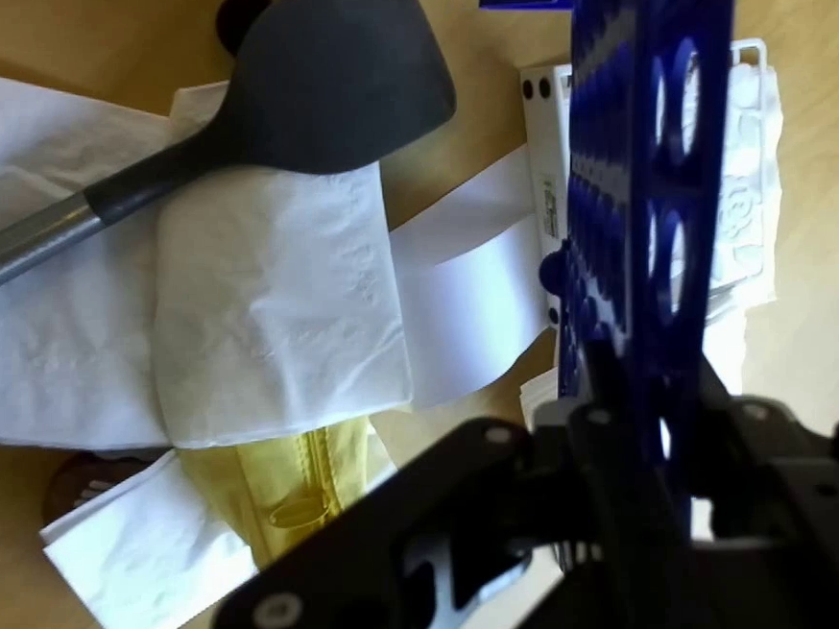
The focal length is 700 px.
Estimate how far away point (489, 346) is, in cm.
39.3
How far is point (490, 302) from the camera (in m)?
0.393
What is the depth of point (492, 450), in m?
0.114
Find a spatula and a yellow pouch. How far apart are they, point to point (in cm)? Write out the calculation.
Spatula: pixel (339, 92), depth ≈ 32.9 cm
Yellow pouch: pixel (278, 486), depth ≈ 33.6 cm
Difference in the image plane ≈ 18.9 cm
Depth difference = 33.6 - 32.9 = 0.7 cm
Distance = √(difference in the image plane² + depth difference²) = √(18.9² + 0.7²) = 18.9 cm
